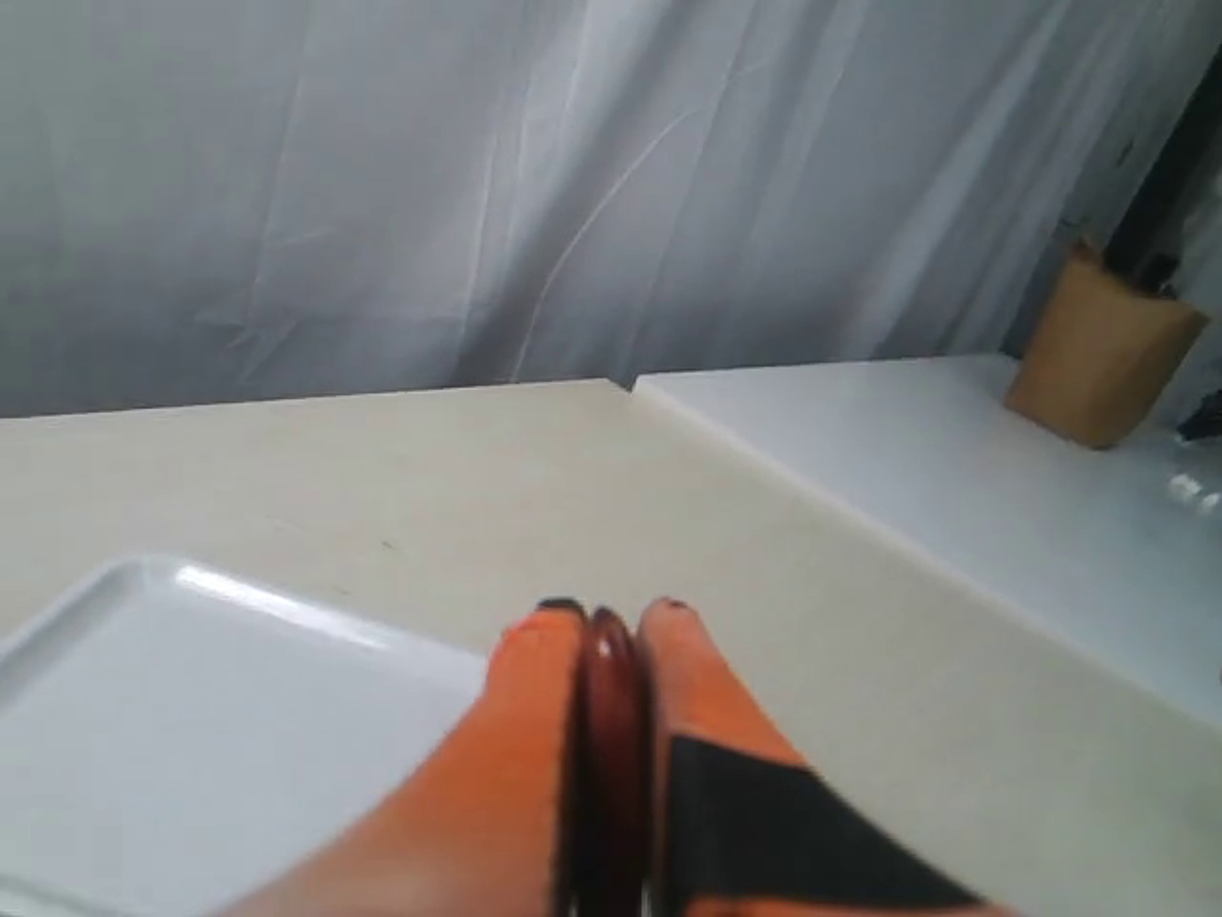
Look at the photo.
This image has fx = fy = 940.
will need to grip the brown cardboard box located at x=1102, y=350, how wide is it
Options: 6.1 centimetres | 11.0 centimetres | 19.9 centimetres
19.9 centimetres

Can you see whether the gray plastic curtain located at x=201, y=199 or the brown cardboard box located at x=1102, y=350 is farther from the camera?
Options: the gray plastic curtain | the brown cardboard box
the brown cardboard box

